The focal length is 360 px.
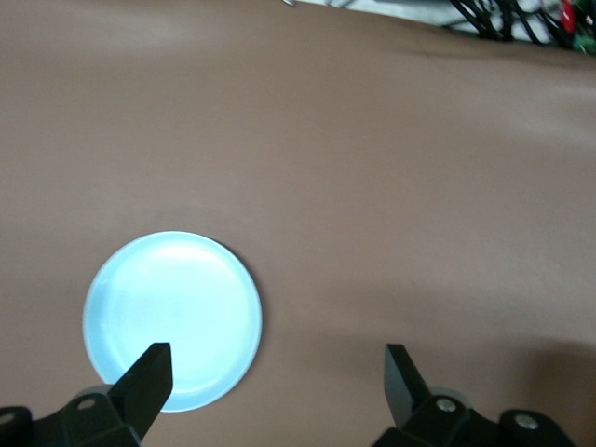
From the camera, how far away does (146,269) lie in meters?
0.389

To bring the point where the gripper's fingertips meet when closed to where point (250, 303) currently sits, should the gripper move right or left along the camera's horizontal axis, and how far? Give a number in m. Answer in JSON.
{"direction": "left", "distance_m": 0.043}

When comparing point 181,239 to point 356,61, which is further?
point 356,61

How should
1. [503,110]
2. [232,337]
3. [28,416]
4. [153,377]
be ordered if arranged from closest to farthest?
[28,416] < [153,377] < [232,337] < [503,110]

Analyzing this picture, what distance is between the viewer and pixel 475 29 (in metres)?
0.422

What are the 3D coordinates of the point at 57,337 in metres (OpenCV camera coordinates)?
(-0.266, 0.120, 0.391)

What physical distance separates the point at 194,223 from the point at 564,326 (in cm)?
41.8

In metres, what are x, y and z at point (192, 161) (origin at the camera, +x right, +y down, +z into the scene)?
(-0.123, -0.075, 0.407)

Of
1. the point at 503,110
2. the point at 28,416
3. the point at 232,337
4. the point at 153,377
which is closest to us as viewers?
the point at 28,416

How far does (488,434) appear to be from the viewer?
0.326ft

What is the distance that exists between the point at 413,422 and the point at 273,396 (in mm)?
319

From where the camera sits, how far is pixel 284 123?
16.14 inches

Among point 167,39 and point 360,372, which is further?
point 167,39

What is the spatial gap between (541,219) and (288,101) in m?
0.312

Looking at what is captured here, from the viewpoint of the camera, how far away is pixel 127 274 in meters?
0.388

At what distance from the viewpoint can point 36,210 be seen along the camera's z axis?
40.4 cm

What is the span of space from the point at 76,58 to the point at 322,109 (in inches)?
11.64

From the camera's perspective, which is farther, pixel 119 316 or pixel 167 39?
pixel 167 39

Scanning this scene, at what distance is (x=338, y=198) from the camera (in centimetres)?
40.1

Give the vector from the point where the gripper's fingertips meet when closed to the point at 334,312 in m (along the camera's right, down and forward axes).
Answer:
(0.047, 0.029, 0.225)

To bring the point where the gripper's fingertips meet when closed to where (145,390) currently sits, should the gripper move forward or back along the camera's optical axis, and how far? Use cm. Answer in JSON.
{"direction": "back", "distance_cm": 3.9}

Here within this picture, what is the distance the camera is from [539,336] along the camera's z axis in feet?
1.260

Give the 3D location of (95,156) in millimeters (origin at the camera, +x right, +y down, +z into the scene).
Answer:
(-235, -81, 409)

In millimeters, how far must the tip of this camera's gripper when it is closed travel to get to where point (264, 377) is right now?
242

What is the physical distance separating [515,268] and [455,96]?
0.670 ft

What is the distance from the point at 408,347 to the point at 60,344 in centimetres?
37.7

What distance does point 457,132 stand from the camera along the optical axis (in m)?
0.406
